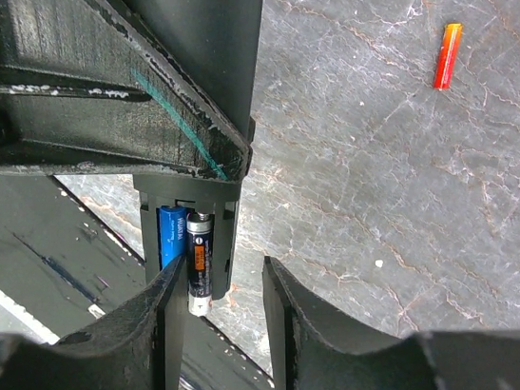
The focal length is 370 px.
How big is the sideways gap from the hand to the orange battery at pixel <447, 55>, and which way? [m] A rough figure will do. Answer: Right by 0.16 metres.
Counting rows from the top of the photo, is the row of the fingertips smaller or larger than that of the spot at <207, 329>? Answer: The row number is smaller for the fingertips.
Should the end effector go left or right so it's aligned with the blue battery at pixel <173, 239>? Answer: Left.
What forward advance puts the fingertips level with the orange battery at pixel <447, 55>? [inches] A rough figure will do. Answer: 7 inches.
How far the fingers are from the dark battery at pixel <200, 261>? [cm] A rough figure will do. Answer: 1 centimetre.
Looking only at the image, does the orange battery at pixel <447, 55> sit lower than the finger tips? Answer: No.
